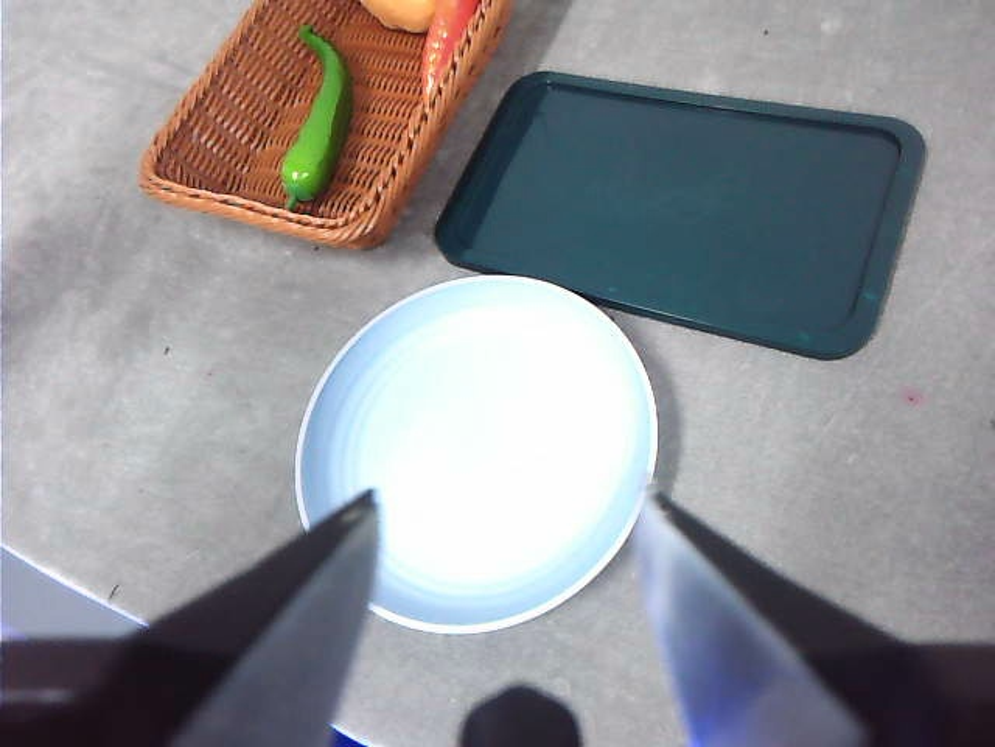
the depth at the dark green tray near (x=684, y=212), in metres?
About 0.419m.
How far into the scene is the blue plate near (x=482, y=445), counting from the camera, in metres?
About 0.390m from the camera.
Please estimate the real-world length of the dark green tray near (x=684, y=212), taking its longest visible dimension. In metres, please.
Estimated 0.265m.
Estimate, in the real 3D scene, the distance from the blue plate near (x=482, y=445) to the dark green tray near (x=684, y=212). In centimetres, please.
Just about 18.4cm.
